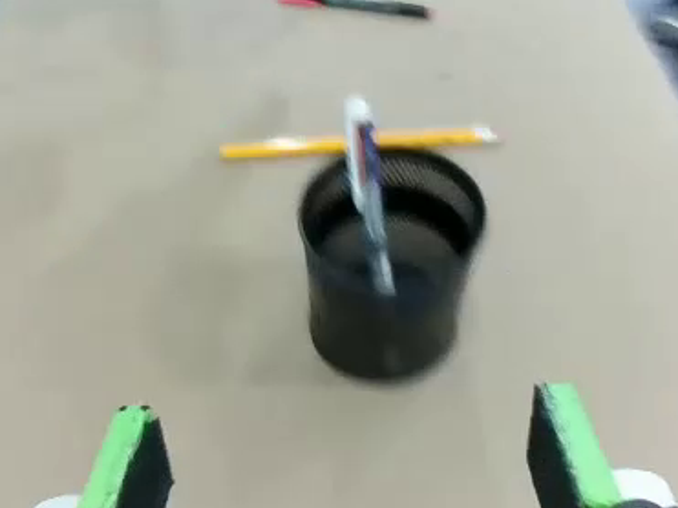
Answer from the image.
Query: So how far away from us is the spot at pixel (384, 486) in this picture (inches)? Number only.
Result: 12.3
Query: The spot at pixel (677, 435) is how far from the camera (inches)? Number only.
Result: 12.6
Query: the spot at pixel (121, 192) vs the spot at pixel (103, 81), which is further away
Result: spot at pixel (103, 81)
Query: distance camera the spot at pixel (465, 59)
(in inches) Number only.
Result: 19.2
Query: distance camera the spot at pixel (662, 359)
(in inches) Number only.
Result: 13.6
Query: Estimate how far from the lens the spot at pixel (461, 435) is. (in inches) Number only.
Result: 12.8
